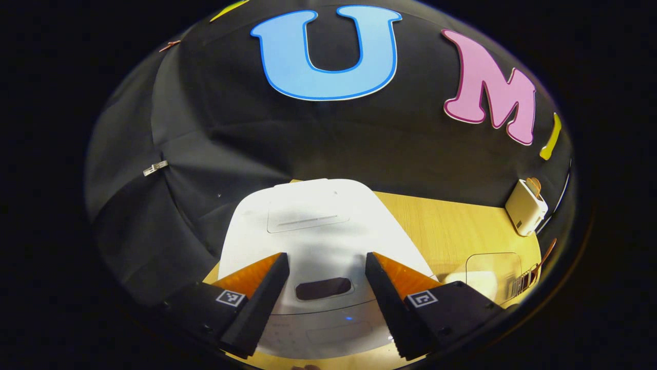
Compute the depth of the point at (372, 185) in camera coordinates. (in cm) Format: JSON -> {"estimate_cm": 52.5}
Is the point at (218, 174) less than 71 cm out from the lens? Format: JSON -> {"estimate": true}
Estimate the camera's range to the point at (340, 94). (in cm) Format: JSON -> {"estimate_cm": 28.5}
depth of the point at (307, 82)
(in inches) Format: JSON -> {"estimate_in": 10.9}
